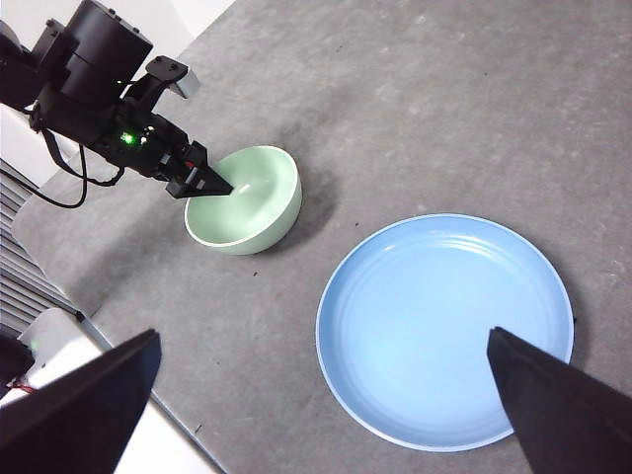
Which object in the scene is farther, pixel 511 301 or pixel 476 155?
pixel 476 155

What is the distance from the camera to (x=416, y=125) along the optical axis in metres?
0.51

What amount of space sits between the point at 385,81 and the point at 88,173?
0.48 metres

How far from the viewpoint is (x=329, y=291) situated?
40.5 centimetres

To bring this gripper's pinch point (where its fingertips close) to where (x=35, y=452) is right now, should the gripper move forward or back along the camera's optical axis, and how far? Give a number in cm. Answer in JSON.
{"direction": "back", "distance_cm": 4.6}

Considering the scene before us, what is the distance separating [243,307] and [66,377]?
1.199ft

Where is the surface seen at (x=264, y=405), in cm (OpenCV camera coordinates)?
(-5.2, 14.9, 39.1)

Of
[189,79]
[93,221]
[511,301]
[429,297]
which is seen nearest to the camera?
[511,301]

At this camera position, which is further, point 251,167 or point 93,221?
point 93,221

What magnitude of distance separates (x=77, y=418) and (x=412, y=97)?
52.2 centimetres

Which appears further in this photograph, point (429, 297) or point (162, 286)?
point (162, 286)

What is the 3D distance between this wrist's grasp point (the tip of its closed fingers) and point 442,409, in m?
0.25

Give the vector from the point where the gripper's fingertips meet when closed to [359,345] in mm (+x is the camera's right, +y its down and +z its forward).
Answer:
(30, 65, 262)

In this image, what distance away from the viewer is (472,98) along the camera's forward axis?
1.660 feet

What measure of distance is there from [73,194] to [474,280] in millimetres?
604

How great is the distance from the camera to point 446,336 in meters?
0.37

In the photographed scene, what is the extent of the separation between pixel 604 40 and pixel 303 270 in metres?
0.41

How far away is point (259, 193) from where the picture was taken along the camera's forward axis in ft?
1.74

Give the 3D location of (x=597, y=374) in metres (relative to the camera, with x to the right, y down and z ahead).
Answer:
(0.195, 0.099, 0.318)

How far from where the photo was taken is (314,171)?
20.88 inches

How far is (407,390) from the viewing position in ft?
1.16

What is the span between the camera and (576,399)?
8.5 cm

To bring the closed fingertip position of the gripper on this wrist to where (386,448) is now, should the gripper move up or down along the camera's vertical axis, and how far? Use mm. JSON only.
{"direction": "down", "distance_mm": 132}

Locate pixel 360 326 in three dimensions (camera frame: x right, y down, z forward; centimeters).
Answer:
(3.3, 8.0, 39.4)

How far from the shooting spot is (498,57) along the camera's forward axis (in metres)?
0.53

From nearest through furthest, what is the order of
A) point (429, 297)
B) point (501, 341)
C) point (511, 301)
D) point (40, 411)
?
point (40, 411)
point (501, 341)
point (511, 301)
point (429, 297)

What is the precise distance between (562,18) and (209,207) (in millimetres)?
470
